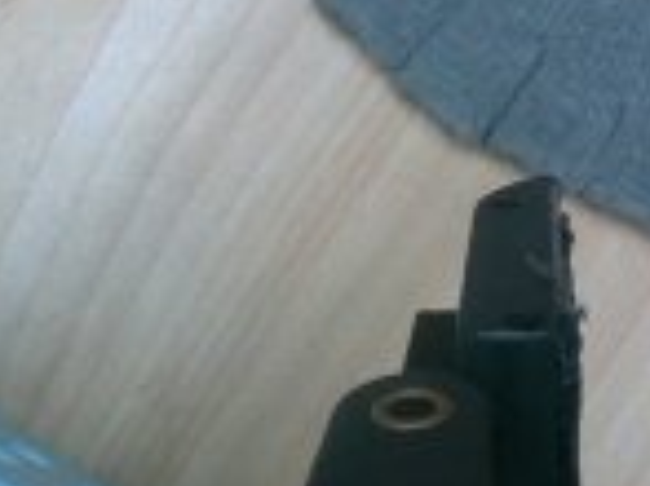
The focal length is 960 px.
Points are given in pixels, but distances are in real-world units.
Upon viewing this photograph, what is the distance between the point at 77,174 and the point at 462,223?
0.263 ft

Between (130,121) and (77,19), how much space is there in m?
0.026

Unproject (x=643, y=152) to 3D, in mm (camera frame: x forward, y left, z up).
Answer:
(206, -71, 21)

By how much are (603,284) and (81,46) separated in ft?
0.403

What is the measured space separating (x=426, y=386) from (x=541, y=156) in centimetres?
13.8

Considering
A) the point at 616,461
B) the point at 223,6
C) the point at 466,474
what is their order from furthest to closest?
the point at 223,6 > the point at 616,461 > the point at 466,474

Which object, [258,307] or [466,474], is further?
[258,307]

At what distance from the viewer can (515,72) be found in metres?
0.211

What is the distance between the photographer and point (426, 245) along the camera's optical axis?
0.208 m

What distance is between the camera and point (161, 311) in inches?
8.25

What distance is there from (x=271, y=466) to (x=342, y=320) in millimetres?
33

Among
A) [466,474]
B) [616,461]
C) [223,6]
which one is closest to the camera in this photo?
[466,474]

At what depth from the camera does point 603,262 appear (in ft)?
0.669

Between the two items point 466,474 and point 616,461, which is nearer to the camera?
point 466,474

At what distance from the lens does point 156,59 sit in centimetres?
22.1

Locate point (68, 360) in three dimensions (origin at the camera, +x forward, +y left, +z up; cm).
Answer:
(20.9, 4.9, -2.4)

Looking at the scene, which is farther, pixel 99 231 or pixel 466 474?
pixel 99 231

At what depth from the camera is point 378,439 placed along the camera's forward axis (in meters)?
0.074

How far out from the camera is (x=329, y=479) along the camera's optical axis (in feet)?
0.231

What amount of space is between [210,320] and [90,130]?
48mm

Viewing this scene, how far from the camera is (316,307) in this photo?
0.207 m

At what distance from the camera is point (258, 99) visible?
218mm

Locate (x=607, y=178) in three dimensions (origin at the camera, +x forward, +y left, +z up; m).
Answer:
(0.205, -0.062, 0.014)
